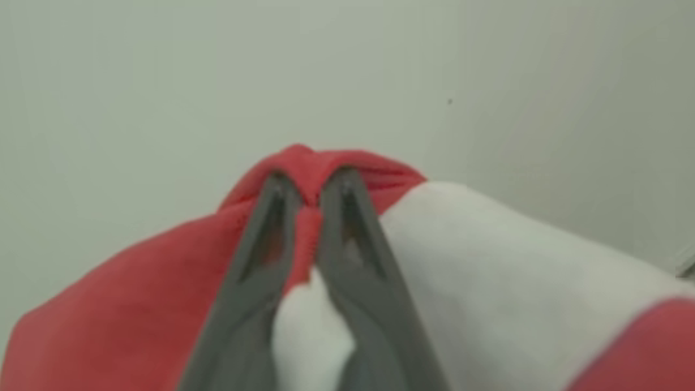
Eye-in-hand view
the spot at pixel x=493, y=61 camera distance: 27.5 inches.
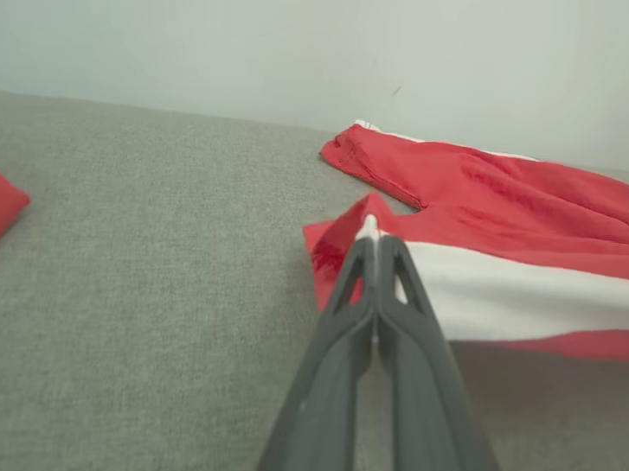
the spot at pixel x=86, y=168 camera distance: 10.4 inches.
